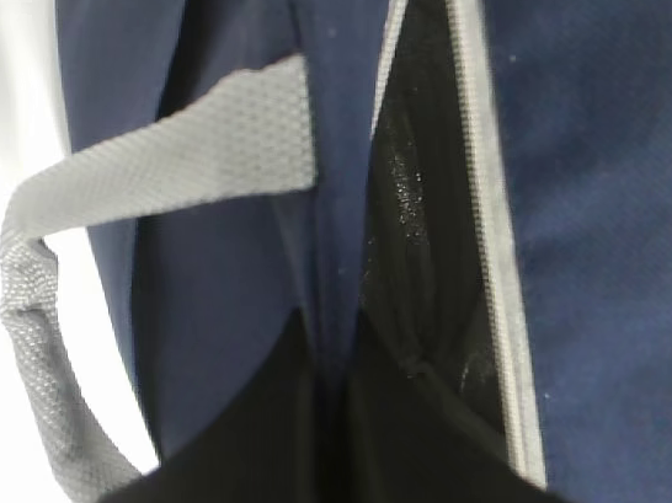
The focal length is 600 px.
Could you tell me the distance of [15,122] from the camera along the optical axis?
0.919 ft

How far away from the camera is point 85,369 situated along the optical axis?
31.6cm

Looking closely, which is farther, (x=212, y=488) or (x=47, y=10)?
(x=47, y=10)

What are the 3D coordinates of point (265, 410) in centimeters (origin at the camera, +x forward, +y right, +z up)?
(8.1, -0.9, -2.1)

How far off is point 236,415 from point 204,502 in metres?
0.022

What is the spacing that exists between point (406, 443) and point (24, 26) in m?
0.280

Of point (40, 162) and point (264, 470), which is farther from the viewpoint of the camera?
point (40, 162)

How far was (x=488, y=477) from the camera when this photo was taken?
0.221 feet

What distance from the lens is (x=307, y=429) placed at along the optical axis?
0.253ft

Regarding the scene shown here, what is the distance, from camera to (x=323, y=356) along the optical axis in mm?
103

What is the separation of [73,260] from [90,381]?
0.065 m

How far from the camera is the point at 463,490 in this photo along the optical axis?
0.064 m

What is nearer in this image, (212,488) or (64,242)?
(212,488)

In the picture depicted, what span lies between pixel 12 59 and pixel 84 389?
16.7cm

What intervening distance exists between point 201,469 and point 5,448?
29.8 centimetres

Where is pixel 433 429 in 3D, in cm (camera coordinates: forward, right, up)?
(7.9, 1.2, -2.2)

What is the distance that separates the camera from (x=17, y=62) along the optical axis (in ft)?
0.902

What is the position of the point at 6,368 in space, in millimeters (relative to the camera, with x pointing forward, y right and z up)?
(302, -163, -58)

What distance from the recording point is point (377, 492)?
0.063 m

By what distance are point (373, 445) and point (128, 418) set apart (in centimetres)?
28.7

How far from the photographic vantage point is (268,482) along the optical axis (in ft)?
0.208
